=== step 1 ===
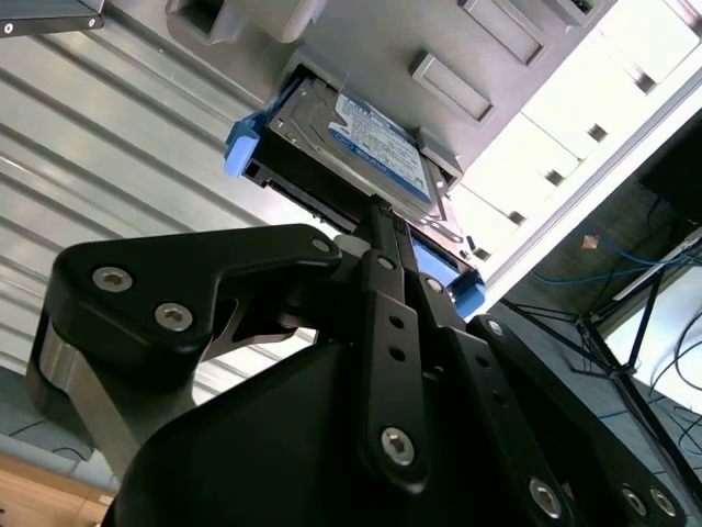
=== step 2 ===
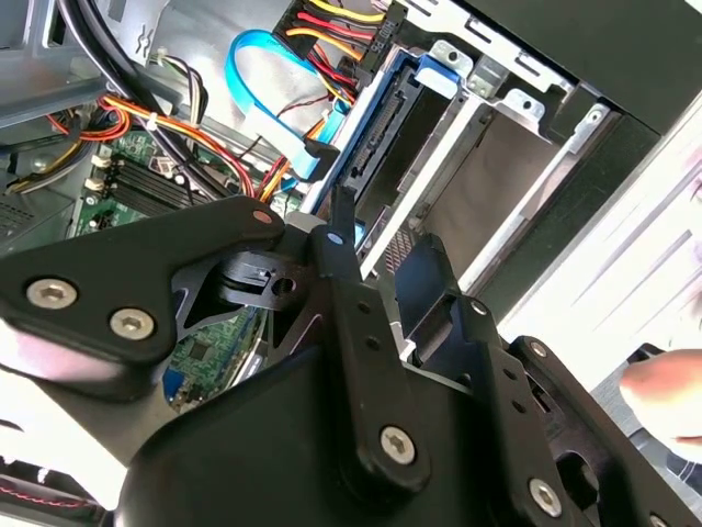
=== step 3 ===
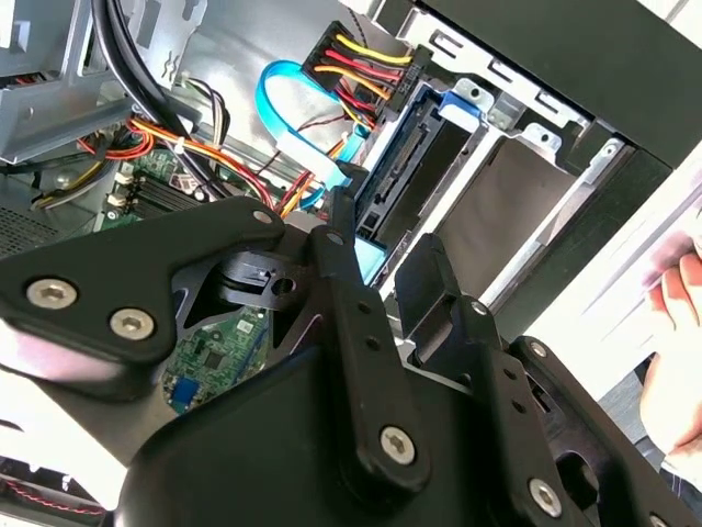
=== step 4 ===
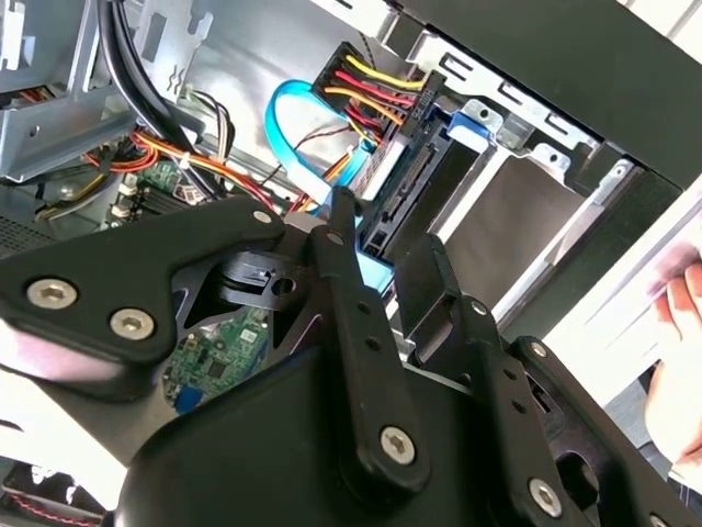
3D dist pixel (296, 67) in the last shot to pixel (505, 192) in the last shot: 171mm.
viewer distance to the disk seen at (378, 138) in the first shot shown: 231mm.
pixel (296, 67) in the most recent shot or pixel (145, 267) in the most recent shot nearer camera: Pixel (145, 267) in the most recent shot.
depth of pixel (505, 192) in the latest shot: 293mm.
